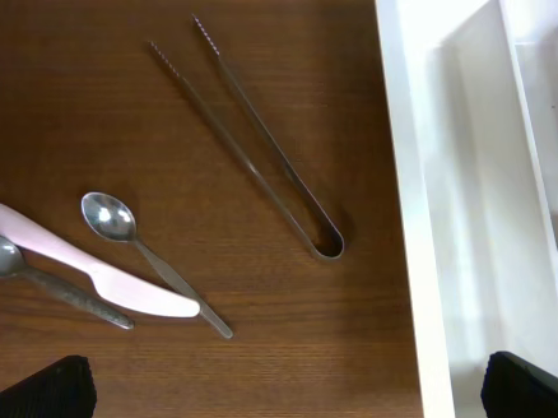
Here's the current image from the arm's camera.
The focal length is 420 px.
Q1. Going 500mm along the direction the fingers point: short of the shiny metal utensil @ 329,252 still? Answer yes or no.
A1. no

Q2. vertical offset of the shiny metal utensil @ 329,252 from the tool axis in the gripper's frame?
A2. Move 74mm down.

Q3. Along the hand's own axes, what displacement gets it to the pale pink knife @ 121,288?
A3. It's 118mm to the left, 90mm down and 169mm forward in the gripper's frame.

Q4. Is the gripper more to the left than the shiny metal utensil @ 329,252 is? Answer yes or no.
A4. yes

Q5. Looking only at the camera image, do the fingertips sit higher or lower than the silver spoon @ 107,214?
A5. In the camera image, the fingertips appear lower than the silver spoon @ 107,214.

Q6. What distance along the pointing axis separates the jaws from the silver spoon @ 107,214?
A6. 187mm along the approach axis.

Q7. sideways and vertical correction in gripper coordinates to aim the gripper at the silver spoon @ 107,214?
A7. The alignment correction needed for the silver spoon @ 107,214 in the gripper frame is 126mm to the left and 42mm down.

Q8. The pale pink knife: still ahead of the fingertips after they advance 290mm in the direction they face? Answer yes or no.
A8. no

